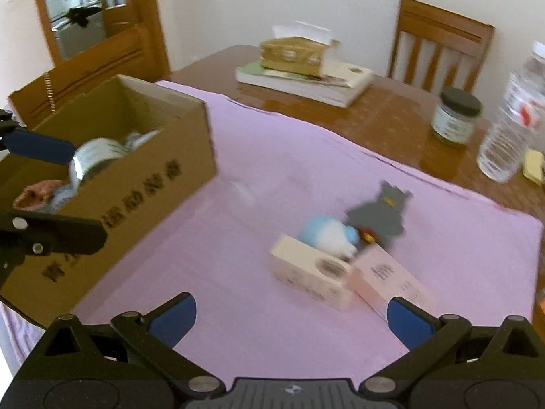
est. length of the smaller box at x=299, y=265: 7 cm
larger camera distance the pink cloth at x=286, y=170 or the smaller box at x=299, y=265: The pink cloth
